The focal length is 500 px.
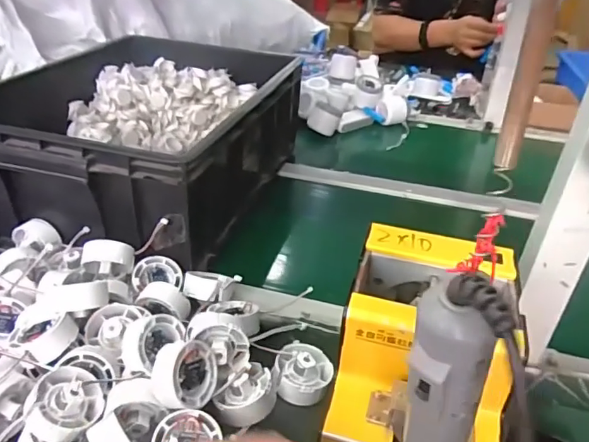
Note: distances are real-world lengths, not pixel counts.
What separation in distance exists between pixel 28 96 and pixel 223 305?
46.9 cm

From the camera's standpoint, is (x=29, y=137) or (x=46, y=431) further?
(x=29, y=137)

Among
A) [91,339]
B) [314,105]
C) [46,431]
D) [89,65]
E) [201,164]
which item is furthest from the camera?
[314,105]

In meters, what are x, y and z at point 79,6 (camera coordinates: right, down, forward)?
(-0.374, -0.374, 0.875)

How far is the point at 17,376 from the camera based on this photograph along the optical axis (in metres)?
0.41

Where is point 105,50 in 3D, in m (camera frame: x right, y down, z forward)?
(-0.325, -0.293, 0.860)

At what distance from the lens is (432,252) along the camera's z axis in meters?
0.43

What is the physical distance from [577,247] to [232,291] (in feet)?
1.12

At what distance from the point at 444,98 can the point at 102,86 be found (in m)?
0.77

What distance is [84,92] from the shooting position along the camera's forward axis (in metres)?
0.84

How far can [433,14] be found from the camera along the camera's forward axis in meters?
1.51

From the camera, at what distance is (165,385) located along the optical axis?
41.1 cm

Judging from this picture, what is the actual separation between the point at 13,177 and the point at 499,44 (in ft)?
3.04

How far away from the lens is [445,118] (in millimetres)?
1111

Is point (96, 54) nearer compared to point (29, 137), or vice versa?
point (29, 137)

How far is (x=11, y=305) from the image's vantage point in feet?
1.61

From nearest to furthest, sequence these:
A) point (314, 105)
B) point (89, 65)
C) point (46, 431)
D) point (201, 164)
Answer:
point (46, 431) → point (201, 164) → point (89, 65) → point (314, 105)

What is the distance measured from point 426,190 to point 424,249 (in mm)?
426

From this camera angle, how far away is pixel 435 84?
1.20 meters

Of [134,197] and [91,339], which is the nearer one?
[91,339]

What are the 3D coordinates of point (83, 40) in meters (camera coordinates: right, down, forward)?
(-0.360, -0.308, 0.856)

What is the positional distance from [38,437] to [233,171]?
0.38 metres

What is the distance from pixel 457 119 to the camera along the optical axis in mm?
1110
